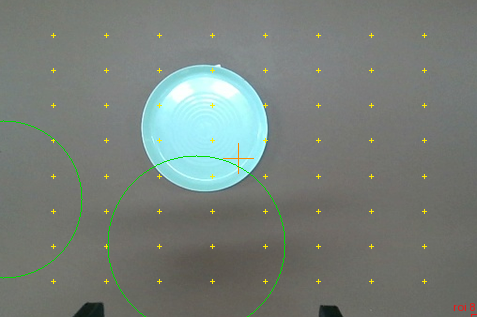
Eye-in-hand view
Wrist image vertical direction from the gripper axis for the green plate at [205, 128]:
Up
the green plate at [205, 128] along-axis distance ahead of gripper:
15 inches
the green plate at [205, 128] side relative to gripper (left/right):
Left
